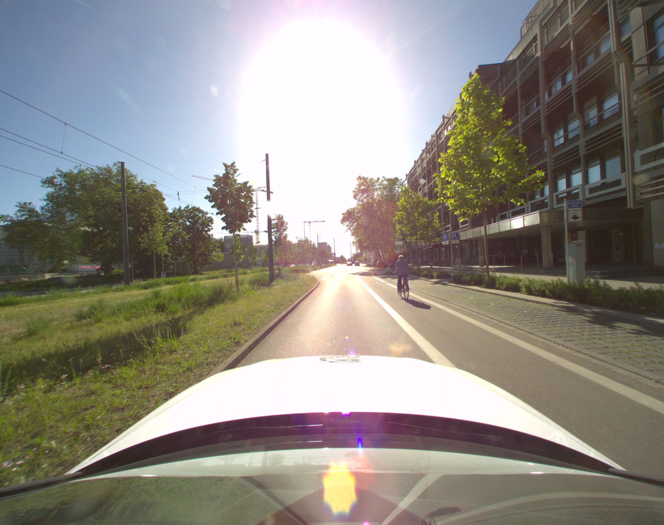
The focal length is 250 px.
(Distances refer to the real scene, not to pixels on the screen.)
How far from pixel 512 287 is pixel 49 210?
6576cm

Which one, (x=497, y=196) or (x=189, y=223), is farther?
(x=189, y=223)

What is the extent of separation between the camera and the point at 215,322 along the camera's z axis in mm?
6072

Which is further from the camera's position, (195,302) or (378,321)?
(195,302)

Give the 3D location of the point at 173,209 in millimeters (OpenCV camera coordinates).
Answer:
(-30914, -9606, 46967)

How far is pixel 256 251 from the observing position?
47.8m

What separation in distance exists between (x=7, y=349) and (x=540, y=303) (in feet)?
41.8

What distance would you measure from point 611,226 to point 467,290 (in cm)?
1291

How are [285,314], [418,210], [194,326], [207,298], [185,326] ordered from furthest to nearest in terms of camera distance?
1. [418,210]
2. [207,298]
3. [285,314]
4. [194,326]
5. [185,326]

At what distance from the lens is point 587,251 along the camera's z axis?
1765 centimetres

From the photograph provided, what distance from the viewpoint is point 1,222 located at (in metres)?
11.8

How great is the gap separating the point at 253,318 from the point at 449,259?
1326 inches

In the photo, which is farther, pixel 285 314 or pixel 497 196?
pixel 497 196

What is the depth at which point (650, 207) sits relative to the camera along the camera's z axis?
11.4 meters

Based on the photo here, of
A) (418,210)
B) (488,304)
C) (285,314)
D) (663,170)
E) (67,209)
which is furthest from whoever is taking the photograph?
(67,209)

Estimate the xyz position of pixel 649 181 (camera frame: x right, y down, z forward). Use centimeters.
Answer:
(1336, -337, 1062)

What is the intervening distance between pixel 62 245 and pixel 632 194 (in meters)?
69.0

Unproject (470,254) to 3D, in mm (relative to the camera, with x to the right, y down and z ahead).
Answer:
(15498, -736, 28673)

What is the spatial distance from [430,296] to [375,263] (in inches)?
2349

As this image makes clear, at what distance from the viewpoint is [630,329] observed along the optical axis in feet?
15.6

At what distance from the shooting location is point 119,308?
7980 mm

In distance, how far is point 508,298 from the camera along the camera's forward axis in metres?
8.73

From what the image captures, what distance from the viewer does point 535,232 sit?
788 inches
